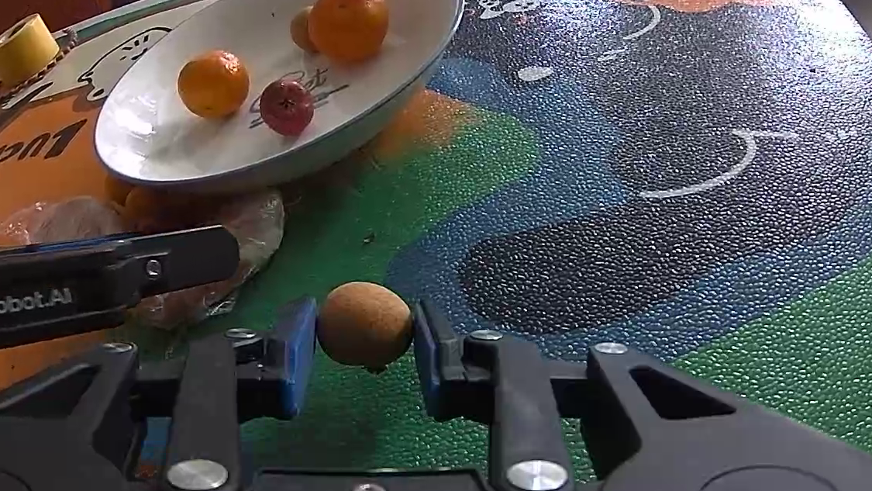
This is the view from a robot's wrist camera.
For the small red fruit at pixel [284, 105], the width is 3 cm.
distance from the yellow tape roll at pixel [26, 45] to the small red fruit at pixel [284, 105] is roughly 45 cm
